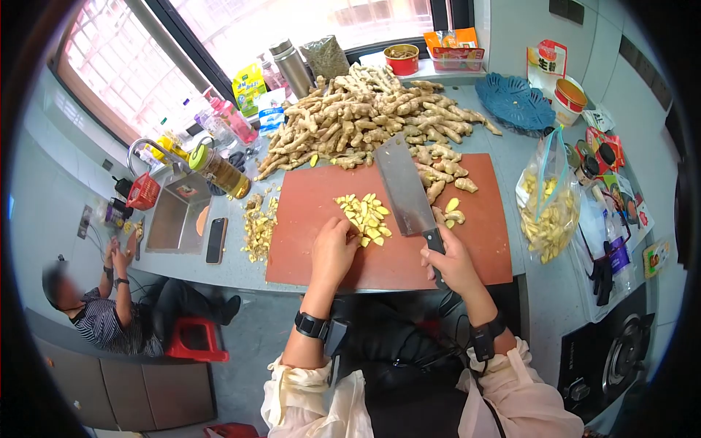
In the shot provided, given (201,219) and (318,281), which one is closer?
(318,281)

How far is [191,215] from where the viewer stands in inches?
40.87

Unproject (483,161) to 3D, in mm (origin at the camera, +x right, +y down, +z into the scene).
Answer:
(304, -120, 443)

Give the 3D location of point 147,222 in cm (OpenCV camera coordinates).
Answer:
(-117.0, 4.8, 87.8)

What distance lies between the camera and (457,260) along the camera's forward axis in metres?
0.320

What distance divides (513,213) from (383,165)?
30.4 centimetres

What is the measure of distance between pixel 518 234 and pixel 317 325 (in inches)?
17.06

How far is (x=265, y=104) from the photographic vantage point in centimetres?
70.8

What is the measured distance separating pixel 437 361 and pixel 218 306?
1.384 metres

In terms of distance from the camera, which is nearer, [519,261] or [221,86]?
[519,261]

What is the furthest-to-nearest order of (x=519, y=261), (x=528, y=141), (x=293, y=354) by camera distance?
1. (x=528, y=141)
2. (x=519, y=261)
3. (x=293, y=354)

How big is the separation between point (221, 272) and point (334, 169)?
0.435 meters

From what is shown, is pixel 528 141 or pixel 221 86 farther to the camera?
pixel 221 86

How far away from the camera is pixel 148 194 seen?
87.8 centimetres

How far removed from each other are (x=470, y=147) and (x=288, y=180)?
48.3 cm

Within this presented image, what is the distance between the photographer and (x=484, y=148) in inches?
18.46

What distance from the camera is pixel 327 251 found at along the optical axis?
1.234ft

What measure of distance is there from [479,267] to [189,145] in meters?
1.302

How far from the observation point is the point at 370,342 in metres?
0.488

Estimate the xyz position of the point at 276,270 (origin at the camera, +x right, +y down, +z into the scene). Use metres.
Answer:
(-0.176, 0.132, 0.490)

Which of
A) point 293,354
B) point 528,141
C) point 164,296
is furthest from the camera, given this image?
point 164,296

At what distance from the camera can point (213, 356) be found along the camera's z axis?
47.14 inches

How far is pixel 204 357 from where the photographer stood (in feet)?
3.625
